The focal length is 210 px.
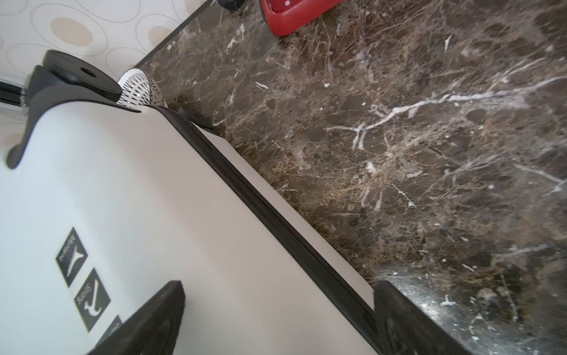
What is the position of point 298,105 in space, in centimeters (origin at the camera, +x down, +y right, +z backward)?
(-9.8, 2.2, -30.0)

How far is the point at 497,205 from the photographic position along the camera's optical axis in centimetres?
21.5

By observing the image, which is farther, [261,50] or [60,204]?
[261,50]

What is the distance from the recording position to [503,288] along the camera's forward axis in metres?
0.21

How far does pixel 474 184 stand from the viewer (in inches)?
8.77

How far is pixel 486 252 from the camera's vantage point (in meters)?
0.22

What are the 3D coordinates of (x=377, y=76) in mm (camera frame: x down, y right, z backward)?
(-119, 118, -262)

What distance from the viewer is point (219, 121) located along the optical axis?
355 mm

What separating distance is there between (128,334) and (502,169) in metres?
0.32

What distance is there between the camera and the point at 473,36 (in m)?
0.23

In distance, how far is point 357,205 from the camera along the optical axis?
26.5cm

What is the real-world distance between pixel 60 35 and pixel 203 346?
0.58 m

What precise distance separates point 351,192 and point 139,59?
54.6 cm

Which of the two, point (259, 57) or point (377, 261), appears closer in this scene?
point (377, 261)

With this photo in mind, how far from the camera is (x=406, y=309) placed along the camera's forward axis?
0.08 metres

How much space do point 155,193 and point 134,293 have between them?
5.1 cm

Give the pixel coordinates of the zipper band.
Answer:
(271, 216)

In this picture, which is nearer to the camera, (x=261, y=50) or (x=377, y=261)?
(x=377, y=261)
